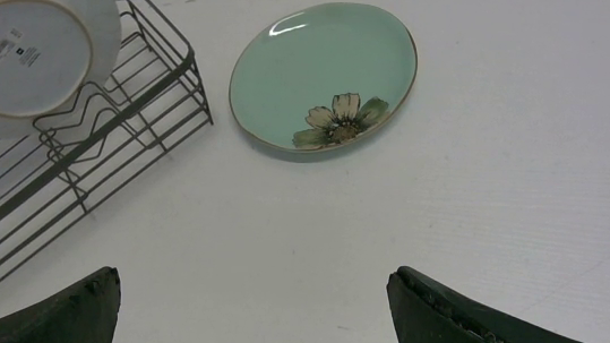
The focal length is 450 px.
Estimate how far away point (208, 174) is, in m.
0.469
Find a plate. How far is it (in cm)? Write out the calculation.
Position in the image: (327, 74)
Opposite edges: (231, 108), (415, 47)
Size in the image = √((415 - 231)² + (108 - 47)²) = 194 px
True size ≈ 19.7 cm
Distance from the camera = focal length × true size / size in the image = 450 × 19.7 / 194 = 45.7 cm
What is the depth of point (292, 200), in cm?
42.6
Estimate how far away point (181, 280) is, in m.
0.424
